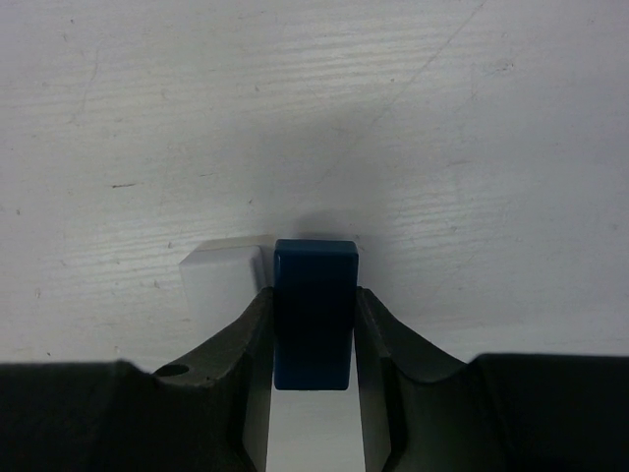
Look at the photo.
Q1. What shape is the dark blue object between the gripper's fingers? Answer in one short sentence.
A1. It is a rectangular block.

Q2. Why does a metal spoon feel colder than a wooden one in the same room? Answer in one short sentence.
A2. Metal conducts heat away from your hand faster than wood does.

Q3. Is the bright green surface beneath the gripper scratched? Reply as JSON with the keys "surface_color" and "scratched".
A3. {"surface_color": "whitish grey, not bright green", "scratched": true}

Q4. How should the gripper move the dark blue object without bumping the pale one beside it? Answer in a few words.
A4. Grip gently, lift straight up.

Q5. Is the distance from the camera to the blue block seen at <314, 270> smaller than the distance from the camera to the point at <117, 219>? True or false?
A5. true

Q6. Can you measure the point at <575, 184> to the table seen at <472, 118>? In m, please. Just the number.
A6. 0.047

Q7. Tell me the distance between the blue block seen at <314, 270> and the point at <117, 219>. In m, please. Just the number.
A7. 0.086

